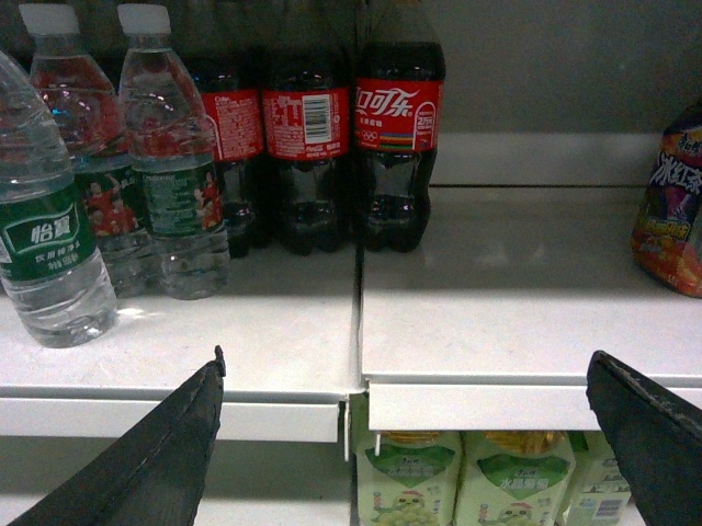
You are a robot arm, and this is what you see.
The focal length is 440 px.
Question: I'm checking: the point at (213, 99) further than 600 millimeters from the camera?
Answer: no

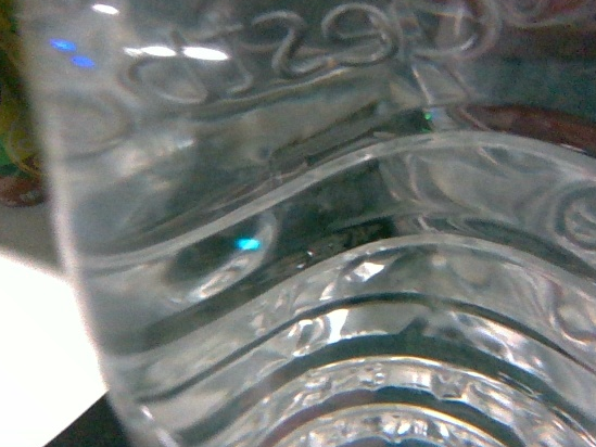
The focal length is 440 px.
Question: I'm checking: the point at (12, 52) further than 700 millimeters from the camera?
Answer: no

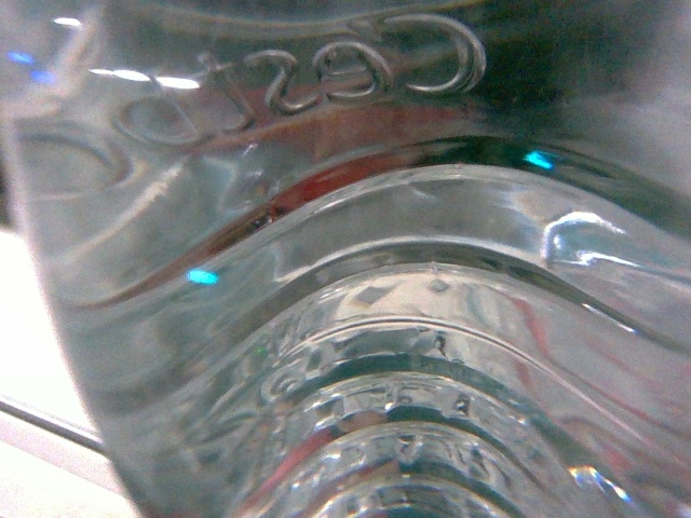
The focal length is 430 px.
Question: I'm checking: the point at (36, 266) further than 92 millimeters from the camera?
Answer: yes

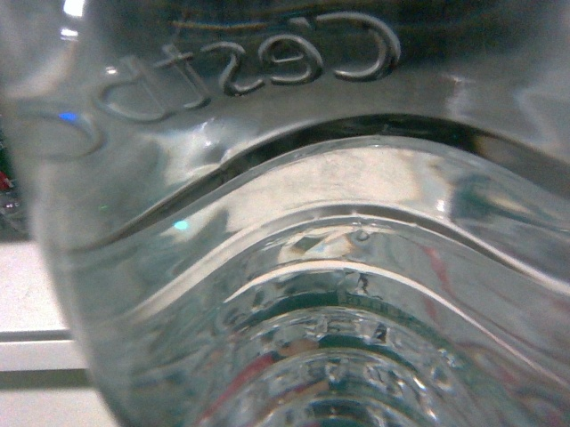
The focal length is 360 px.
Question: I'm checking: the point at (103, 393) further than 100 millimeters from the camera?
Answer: yes

